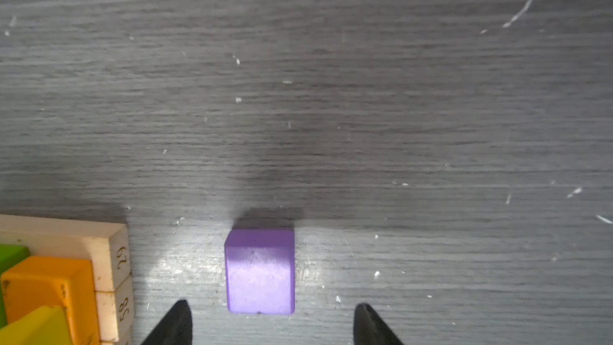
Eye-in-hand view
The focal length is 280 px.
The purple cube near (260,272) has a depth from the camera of 11.5 cm.
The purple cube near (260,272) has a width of 2.9 cm.
